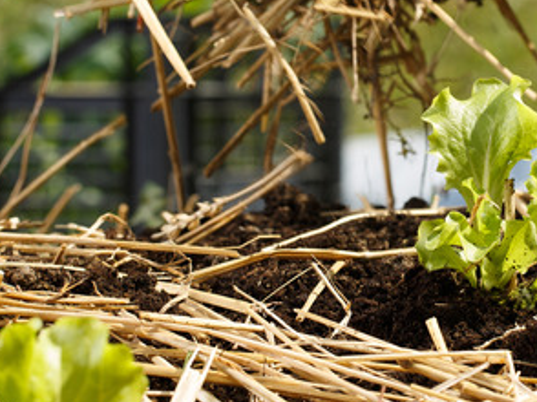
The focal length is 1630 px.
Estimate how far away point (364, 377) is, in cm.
76.7
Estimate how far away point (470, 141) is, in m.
0.841
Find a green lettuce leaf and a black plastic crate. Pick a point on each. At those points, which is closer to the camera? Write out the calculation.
Green lettuce leaf: at (490, 192), depth ~ 84.2 cm
Black plastic crate: at (64, 121), depth ~ 150.9 cm
Compare the depths: 84.2 < 150.9
Closer: green lettuce leaf
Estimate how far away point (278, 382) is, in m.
0.762
